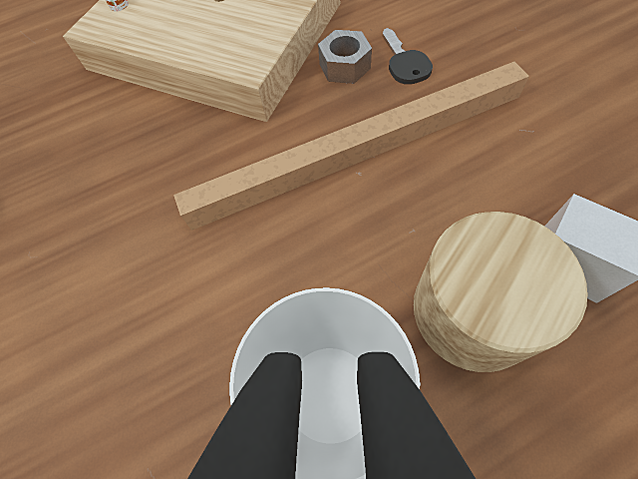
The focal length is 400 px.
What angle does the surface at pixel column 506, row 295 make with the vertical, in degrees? ~90 degrees
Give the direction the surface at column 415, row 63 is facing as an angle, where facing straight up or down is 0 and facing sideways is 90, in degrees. ~0 degrees
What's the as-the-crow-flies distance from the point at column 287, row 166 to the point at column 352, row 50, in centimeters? ~9.2 centimetres
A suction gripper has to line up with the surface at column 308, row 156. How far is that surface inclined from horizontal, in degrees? ~0 degrees
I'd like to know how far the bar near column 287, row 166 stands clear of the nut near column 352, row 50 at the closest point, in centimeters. ~3.7 centimetres
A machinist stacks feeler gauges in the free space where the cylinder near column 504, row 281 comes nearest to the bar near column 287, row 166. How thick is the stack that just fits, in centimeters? ~6.3 centimetres
